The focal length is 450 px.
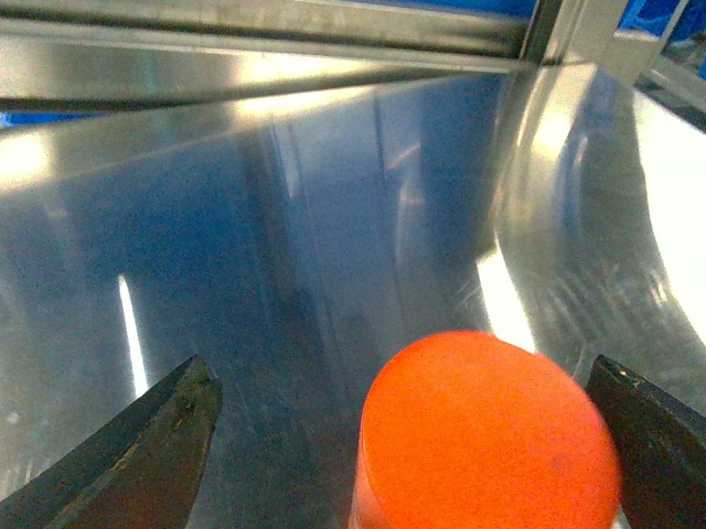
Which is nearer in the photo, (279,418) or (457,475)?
(457,475)

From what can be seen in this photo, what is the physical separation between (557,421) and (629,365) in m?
0.157

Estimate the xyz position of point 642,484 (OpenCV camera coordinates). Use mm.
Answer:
(50, 38, 78)

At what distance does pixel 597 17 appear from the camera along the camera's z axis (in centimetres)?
41.3

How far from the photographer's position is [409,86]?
0.400 meters

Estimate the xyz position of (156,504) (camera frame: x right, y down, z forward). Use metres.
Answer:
(-0.035, 0.039, 0.075)

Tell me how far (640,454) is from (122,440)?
0.089 m

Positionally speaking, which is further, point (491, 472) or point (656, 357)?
point (656, 357)

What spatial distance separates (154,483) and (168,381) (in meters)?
0.018

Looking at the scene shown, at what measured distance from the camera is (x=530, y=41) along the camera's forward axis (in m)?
0.427

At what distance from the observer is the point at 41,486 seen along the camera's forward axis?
6.2 cm

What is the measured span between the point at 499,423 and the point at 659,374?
0.171 meters

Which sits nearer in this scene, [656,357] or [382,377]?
[382,377]

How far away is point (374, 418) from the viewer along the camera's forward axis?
75 millimetres

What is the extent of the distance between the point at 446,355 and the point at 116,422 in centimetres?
5.8

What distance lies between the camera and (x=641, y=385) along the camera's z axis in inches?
3.28

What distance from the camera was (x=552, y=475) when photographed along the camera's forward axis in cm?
6.9

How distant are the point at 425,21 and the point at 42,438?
1.347 ft

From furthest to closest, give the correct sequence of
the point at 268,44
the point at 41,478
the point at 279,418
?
the point at 268,44 > the point at 279,418 > the point at 41,478

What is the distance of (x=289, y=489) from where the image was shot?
157 millimetres

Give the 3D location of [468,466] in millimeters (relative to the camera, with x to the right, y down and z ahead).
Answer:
(17, 30, 68)

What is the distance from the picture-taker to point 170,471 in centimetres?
7.8

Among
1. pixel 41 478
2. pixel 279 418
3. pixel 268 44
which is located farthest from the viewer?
pixel 268 44
